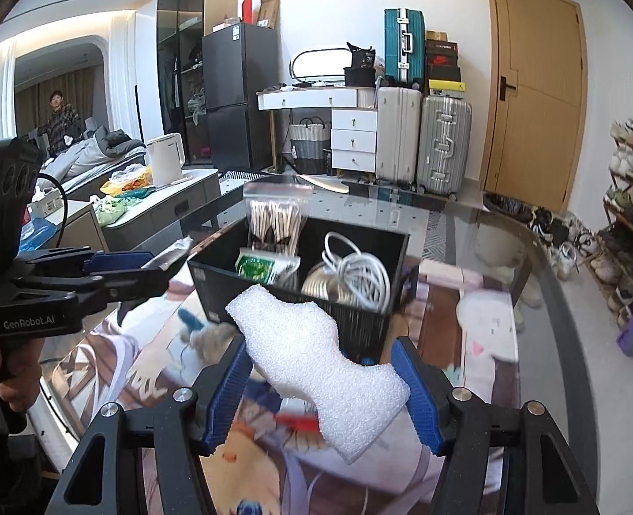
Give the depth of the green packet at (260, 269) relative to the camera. 0.27 meters
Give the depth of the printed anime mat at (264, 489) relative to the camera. 0.13 meters
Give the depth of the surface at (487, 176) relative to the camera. 1.93 meters
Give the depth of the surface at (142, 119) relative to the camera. 2.53 meters
